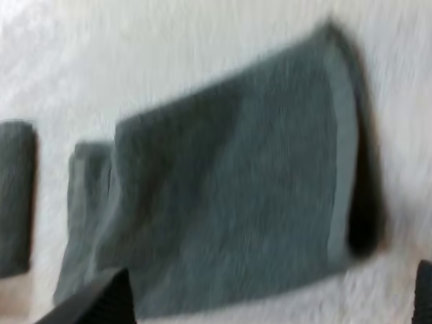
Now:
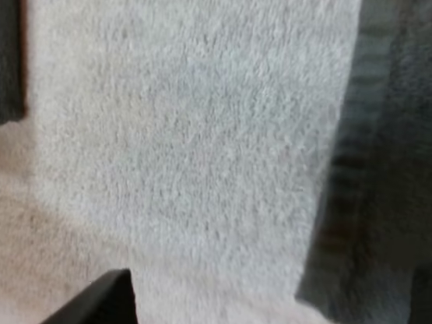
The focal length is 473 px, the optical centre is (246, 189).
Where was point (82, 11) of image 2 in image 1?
[68, 193]
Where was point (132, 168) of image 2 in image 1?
hidden
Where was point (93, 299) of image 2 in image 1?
on the gripper
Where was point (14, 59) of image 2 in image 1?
[24, 230]
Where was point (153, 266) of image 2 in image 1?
out of view
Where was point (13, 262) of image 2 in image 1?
out of view
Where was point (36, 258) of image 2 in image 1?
out of view
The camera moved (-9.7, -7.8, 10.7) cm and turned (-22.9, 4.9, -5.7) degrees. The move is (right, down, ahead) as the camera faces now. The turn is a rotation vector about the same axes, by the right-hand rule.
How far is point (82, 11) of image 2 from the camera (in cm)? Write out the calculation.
In image 1: (68, 193)
Lens distortion: small
With the camera's turn undone = (68, 193) rotated by (22.9, -4.9, 5.7) degrees = (11, -33)
Disparity in x = 11 - 82 = -71 px
Pixels from centre = 11 - 246 = -235 px
Depth = (focal length * move right - pixels from centre * move ahead) / disparity = (473 * (-9.7) - (-235) * 10.7) / (-71) = (-4588.1 - (-2514.5)) / (-71) = -2073.6 / (-71) = 29.2 cm
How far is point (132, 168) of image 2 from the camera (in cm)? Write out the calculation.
In image 1: hidden, so can't triangulate
Depth by eye ~ 29.3 cm
